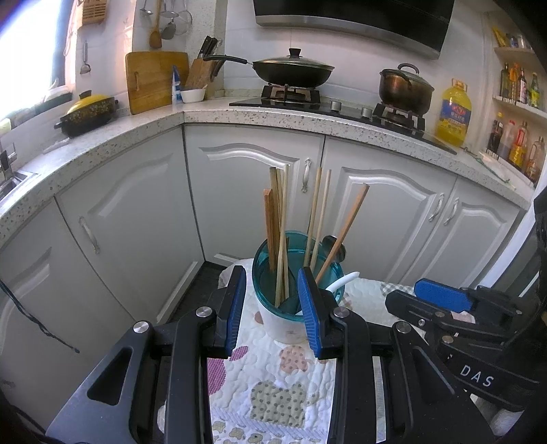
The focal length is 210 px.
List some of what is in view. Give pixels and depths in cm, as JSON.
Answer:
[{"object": "quilted cloth", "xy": [273, 382], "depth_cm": 24.6}, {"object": "white corner cabinets", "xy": [239, 191], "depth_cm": 70.9}]

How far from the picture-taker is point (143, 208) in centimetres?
53.4

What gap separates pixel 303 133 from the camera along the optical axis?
53.4 centimetres

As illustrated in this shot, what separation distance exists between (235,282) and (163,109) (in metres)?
0.810

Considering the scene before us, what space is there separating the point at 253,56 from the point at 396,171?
3.039 ft

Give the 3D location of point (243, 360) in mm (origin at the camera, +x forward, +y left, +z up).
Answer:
(273, 42, -211)

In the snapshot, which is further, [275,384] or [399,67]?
[399,67]

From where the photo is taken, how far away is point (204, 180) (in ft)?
2.360

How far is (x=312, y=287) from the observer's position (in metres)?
0.099

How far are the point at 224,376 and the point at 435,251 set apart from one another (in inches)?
31.91

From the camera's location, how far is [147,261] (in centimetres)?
59.2

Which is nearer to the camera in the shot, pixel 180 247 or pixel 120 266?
pixel 120 266

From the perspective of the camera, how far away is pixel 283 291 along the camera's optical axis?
289mm

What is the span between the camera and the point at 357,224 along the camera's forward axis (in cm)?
66.0

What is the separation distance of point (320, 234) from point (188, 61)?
110.4 cm

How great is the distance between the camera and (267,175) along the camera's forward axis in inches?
25.37

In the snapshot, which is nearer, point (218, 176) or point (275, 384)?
point (275, 384)

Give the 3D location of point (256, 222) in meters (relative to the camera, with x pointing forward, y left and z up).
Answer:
(0.772, 0.050, 0.004)
